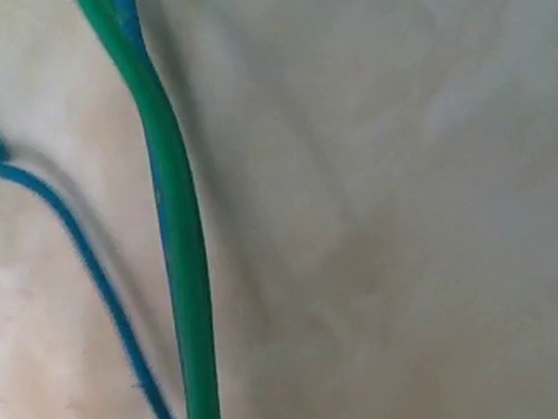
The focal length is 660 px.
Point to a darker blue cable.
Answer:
(133, 349)

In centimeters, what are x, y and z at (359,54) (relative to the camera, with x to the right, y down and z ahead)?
(0.9, -1.8, 8.1)

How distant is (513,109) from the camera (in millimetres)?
73

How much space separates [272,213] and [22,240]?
6.0cm

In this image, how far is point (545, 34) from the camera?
70mm

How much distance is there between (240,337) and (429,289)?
31 millimetres

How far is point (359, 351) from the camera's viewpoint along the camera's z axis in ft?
0.285

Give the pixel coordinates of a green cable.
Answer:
(186,314)

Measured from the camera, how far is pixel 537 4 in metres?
0.070

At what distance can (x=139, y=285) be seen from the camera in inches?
4.28

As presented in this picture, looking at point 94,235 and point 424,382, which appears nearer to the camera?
point 424,382

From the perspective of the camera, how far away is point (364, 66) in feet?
0.266

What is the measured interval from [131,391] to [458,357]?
0.201 feet

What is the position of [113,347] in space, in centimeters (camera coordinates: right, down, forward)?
(-3.0, 2.5, 11.5)

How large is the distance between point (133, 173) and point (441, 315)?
0.053m

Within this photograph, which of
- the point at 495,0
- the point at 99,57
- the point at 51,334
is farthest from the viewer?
the point at 51,334

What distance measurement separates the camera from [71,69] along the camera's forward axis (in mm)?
110

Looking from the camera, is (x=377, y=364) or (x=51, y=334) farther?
(x=51, y=334)

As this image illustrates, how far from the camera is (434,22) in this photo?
0.249ft
